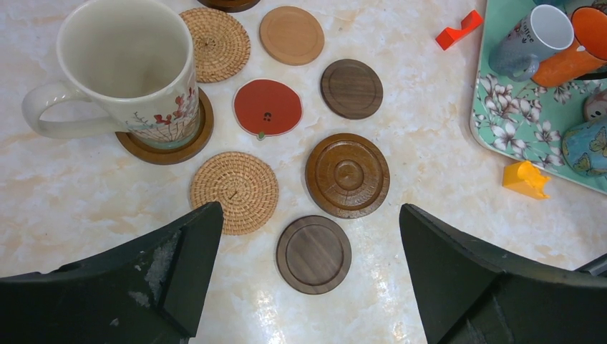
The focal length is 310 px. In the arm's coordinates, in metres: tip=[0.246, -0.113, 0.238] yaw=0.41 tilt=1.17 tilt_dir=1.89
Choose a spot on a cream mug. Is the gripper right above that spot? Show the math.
Cream mug: pixel (125, 46)
Going straight down, the gripper lands at: (269, 242)
Error right in the picture ≈ -0.144 m
Error up in the picture ≈ 0.161 m
Picture right, in the arm's axes = (cos(yaw), sin(yaw)) = (cos(0.41), sin(0.41)) = (0.917, 0.399)
Picture up, in the arm's axes = (-sin(yaw), cos(yaw)) = (-0.399, 0.917)
Move = error right · picture right + error up · picture up = -0.144 · (0.917, 0.399) + 0.161 · (-0.399, 0.917) = (-0.196, 0.090) m
Target = tip + move = (0.246, -0.113) + (-0.196, 0.090) = (0.050, -0.023) m
Distance to move = √((-0.196)² + 0.090²) = 0.216 m
Lined up (within 0.02 m)? 0.216 ≥ 0.02, so no
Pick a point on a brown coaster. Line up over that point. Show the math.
Brown coaster: pixel (315, 250)
Going straight down, the gripper lands at: (269, 242)
Error right in the picture ≈ 0.053 m
Error up in the picture ≈ -0.009 m
Picture right, in the arm's axes = (cos(yaw), sin(yaw)) = (cos(0.41), sin(0.41)) = (0.917, 0.399)
Picture up, in the arm's axes = (-sin(yaw), cos(yaw)) = (-0.399, 0.917)
Move = error right · picture right + error up · picture up = 0.053 · (0.917, 0.399) + (-0.009) · (-0.399, 0.917) = (0.052, 0.013) m
Target = tip + move = (0.246, -0.113) + (0.052, 0.013) = (0.298, -0.100) m
Distance to move = √(0.052² + 0.013²) = 0.054 m
Lined up before the move (within 0.02 m)? 0.054 ≥ 0.02, so no
